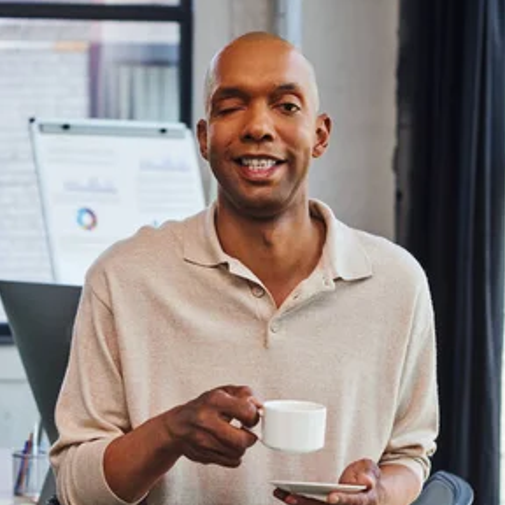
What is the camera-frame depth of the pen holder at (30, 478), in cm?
260.0
